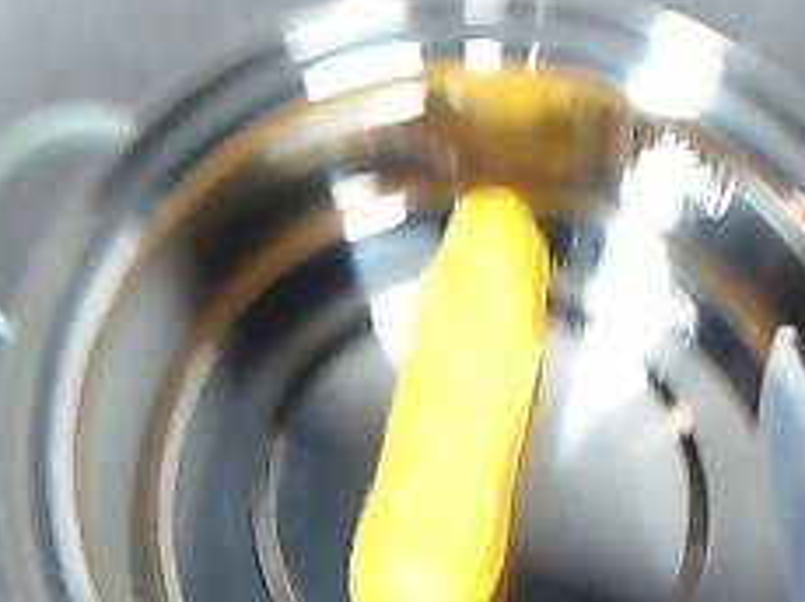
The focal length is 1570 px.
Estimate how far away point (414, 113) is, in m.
0.452
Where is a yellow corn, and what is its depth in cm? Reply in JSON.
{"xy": [428, 554], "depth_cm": 41.8}
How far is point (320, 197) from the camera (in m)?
0.476
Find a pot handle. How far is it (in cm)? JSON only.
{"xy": [54, 131], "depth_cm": 58.4}
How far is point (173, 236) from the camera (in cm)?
43.8
